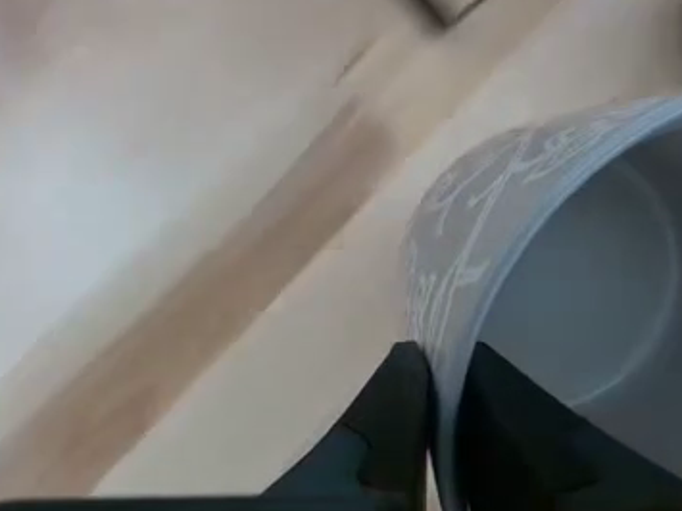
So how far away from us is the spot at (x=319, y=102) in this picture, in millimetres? About 224 millimetres.
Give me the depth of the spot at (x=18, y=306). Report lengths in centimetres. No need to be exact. About 19 centimetres.
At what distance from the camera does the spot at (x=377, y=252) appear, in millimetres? About 229 millimetres.
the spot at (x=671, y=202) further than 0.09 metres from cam Yes.
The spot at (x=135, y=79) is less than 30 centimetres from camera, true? Yes.
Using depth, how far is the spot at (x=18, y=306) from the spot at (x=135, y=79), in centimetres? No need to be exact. About 8 centimetres.
